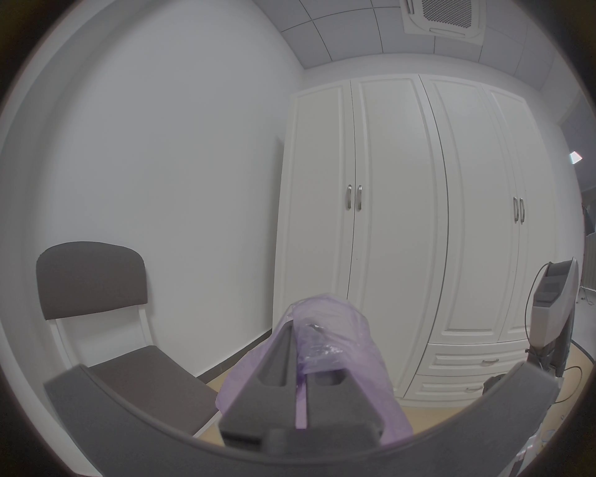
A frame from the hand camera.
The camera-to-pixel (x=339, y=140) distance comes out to 69.6 cm.
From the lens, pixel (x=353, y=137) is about 66.4 cm away.
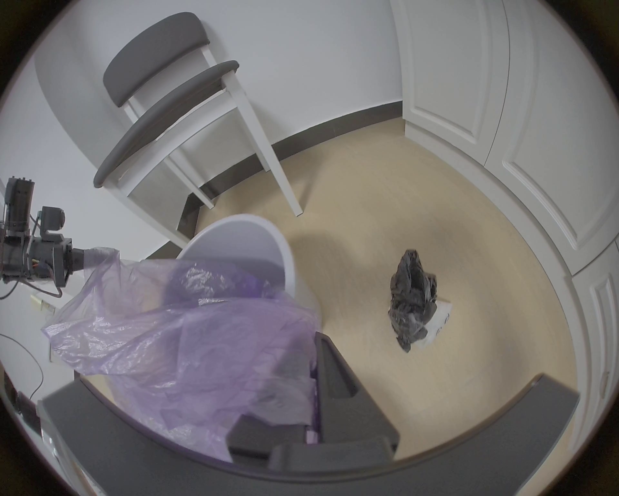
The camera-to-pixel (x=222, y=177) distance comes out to 71.8 cm.
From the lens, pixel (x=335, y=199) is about 52.2 cm away.
